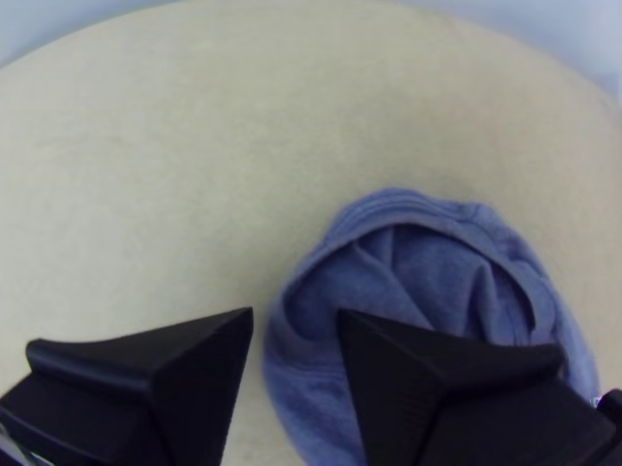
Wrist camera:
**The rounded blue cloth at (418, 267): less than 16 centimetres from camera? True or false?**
true

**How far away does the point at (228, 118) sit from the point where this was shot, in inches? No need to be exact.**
approximately 6 inches

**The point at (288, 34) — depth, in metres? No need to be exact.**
approximately 0.18 metres

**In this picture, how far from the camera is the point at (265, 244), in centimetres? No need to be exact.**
approximately 14 centimetres

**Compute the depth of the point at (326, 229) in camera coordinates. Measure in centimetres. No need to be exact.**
approximately 14 centimetres

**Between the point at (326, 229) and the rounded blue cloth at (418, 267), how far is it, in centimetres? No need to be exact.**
approximately 5 centimetres

